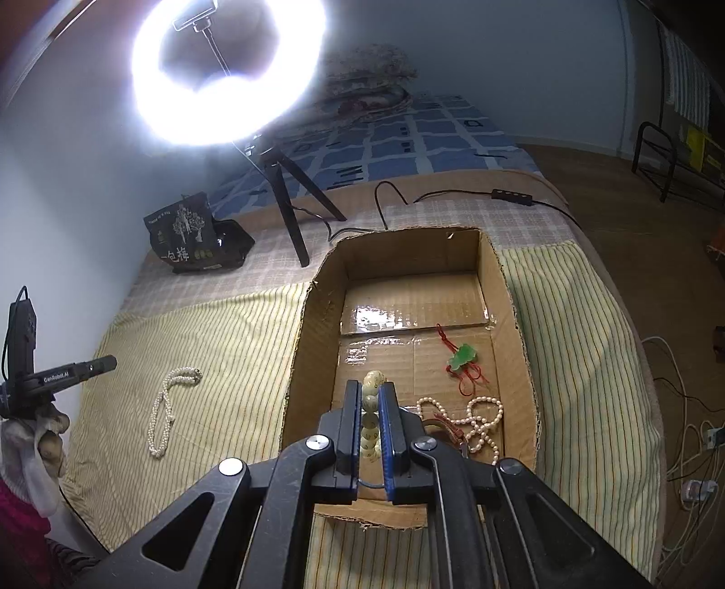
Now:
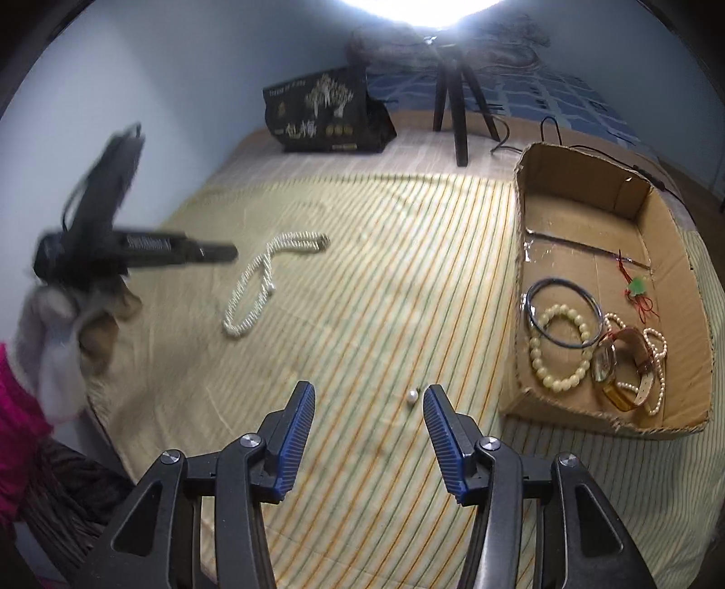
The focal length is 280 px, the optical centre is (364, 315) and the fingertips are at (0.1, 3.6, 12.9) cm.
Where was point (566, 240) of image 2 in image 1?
[381, 331]
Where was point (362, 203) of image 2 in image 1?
[222, 331]
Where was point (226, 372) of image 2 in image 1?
[158, 483]
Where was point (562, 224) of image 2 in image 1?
[381, 313]
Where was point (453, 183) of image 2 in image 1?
[286, 295]
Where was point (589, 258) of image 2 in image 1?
[407, 341]
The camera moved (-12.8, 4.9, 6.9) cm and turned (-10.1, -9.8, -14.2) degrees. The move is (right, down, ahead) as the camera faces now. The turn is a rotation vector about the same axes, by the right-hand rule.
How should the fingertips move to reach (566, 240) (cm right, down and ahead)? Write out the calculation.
Match in image 1: (381, 331)
Lens distortion: too large to triangulate
Depth by eye ≈ 21.0 cm
Right of the camera ≈ 19.3 cm
Down from the camera ≈ -7.2 cm
From the fingertips = (right, down, depth) - fingertips = (19.3, -7.2, 21.0) - (0.1, 3.6, 12.9) = (19.2, -10.8, 8.1) cm
Is that point where the fingertips would close? no
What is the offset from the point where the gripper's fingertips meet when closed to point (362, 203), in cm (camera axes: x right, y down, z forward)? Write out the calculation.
Match in image 1: (222, 331)
Lens distortion: too large to triangulate
Depth by eye ≈ 31.4 cm
Right of the camera ≈ -0.3 cm
Down from the camera ≈ -13.4 cm
From the fingertips = (right, down, depth) - fingertips = (-0.3, -13.4, 31.4) - (0.1, 3.6, 12.9) = (-0.4, -17.0, 18.5) cm
Is that point where the fingertips would close? no
